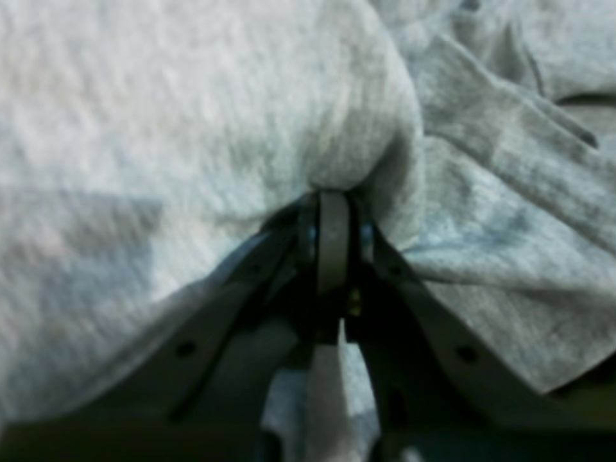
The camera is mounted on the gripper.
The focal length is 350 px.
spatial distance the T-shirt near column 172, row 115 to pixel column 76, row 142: 2.3 centimeters.
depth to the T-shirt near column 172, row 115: 9.1 centimeters.
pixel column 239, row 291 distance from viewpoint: 8.0 centimeters.
